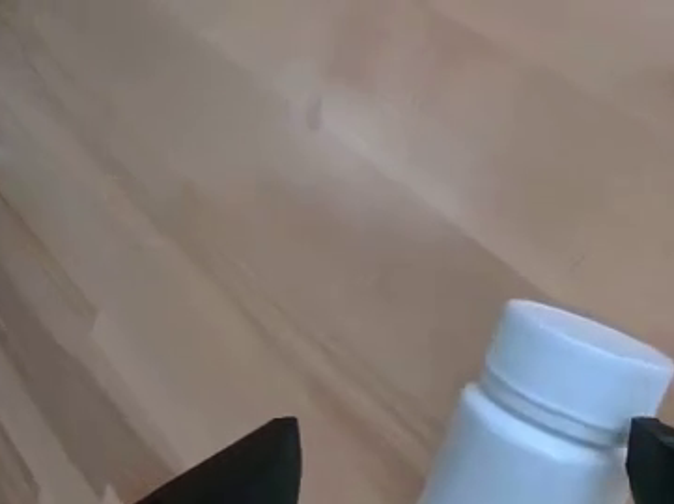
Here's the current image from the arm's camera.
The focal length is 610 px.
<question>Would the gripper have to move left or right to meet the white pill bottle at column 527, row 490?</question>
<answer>right</answer>
